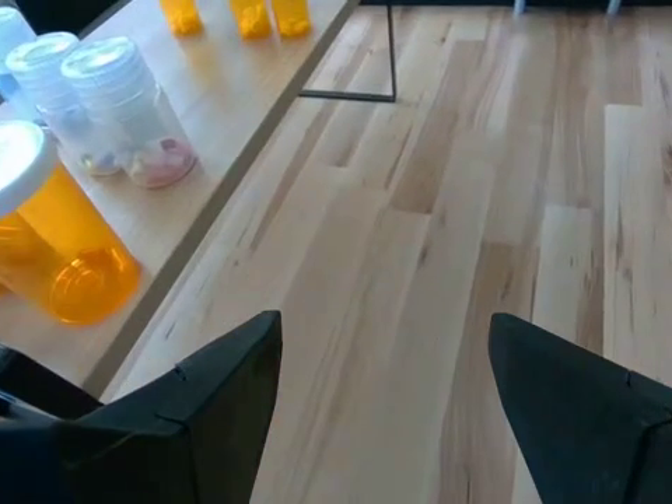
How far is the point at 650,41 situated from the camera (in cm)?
48.9

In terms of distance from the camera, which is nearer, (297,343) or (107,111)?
(107,111)

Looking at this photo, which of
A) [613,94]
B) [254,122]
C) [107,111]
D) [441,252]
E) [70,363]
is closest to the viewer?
[70,363]

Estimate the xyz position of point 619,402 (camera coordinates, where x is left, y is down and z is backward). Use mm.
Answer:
(-41, 22, -63)

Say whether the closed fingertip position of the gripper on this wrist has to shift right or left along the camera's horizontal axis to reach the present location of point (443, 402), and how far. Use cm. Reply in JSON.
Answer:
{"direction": "right", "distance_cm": 5.4}

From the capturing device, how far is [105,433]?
0.041 meters

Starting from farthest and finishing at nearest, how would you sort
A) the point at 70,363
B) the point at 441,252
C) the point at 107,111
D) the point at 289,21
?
the point at 441,252 → the point at 289,21 → the point at 107,111 → the point at 70,363

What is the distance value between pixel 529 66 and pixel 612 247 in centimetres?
26.1

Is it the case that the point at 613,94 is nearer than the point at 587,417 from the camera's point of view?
No

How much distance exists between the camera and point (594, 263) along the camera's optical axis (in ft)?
1.074

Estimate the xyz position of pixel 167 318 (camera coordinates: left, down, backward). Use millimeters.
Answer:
(133, 53, -364)

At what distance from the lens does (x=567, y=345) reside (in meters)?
0.085

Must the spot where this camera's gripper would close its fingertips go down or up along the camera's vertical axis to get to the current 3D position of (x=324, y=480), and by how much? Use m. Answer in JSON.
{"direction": "down", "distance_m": 0.116}

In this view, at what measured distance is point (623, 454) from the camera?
0.061m

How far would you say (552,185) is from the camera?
38.2 cm

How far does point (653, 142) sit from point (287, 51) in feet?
1.086

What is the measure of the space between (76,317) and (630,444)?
0.185 m

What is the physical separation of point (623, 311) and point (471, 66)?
33.5 centimetres

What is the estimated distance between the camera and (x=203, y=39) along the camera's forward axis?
0.328 m

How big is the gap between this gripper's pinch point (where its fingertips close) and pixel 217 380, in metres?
0.051

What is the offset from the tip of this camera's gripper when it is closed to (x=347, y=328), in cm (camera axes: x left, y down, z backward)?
(0.5, 3.6, -22.1)

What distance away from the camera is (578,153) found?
40.0 centimetres

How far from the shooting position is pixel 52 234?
0.154m

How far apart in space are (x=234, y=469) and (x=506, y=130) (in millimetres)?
432

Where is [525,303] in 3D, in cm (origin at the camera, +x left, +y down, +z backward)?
(-13.5, 3.6, -31.7)

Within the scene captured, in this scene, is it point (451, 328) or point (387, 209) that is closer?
point (451, 328)

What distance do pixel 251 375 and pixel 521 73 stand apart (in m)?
0.514
